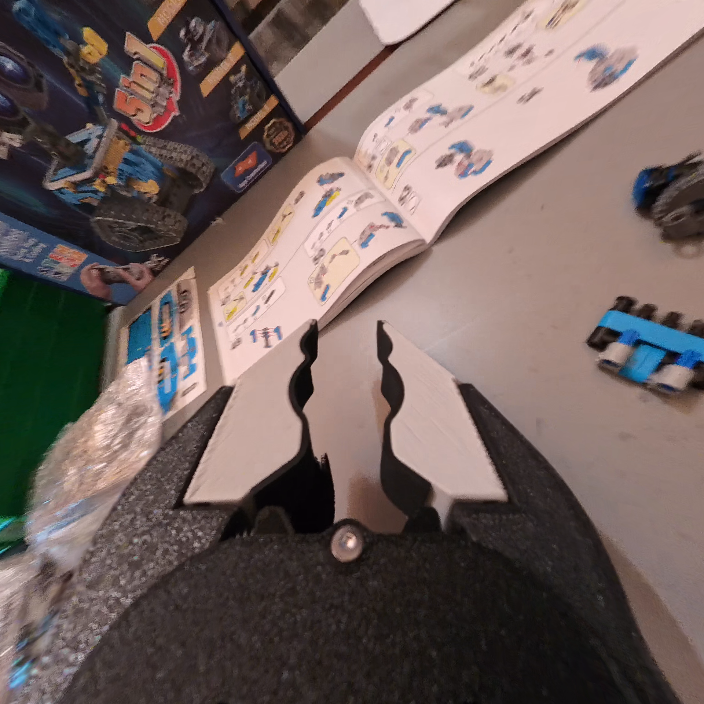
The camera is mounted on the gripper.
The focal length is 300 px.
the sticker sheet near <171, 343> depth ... 30.5 cm
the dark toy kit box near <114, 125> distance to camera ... 24.7 cm
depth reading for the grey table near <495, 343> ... 15.2 cm
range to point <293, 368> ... 10.0 cm
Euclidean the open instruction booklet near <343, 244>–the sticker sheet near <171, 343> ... 21.8 cm
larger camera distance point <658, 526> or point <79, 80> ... Point <79, 80>
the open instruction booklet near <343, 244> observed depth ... 20.1 cm
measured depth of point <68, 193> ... 27.1 cm
